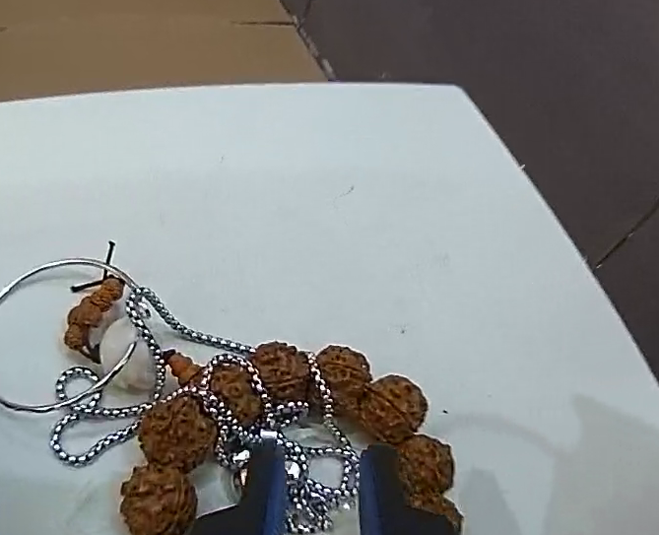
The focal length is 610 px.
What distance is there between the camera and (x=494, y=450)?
179 mm

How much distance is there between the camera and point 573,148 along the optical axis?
625mm

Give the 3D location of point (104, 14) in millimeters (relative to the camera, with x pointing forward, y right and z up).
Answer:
(961, -395, 455)

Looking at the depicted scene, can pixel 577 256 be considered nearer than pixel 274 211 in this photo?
No

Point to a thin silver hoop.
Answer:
(18, 311)

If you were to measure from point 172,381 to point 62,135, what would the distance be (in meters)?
0.105

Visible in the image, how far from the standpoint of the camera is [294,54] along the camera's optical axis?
41.53 inches

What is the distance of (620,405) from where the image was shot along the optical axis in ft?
0.676

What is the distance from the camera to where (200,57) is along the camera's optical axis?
0.966 metres

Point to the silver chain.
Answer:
[106, 425]

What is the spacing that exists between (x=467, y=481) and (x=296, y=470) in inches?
2.15

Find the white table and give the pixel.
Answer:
(333, 213)

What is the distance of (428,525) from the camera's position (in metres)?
0.091

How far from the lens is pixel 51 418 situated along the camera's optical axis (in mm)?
141

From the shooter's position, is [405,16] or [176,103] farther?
[405,16]

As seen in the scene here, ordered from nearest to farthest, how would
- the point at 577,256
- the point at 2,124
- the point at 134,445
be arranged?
1. the point at 134,445
2. the point at 2,124
3. the point at 577,256

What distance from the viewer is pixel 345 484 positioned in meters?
0.154

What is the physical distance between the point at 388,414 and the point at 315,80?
94.3cm

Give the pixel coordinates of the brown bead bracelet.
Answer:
(382, 400)

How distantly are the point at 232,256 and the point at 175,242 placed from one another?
0.061 feet

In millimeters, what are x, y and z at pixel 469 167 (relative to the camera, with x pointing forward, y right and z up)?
(259, 61, 44)
